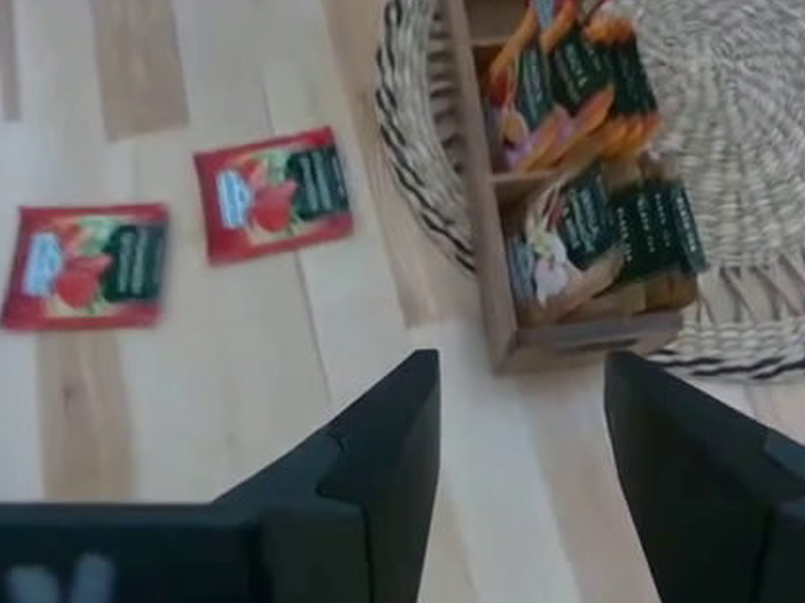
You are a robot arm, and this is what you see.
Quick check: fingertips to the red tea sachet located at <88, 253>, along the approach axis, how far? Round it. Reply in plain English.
Only counting the approach direction, the red tea sachet located at <88, 253> is forward of the fingertip plane by 8 in.
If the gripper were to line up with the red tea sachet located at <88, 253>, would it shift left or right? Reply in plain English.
To line up with the red tea sachet located at <88, 253>, the gripper must shift left.
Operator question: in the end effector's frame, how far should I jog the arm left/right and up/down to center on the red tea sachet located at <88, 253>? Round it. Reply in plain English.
The sideways and vertical offset from the gripper's axis to the red tea sachet located at <88, 253> is 8 in left and 2 in down.
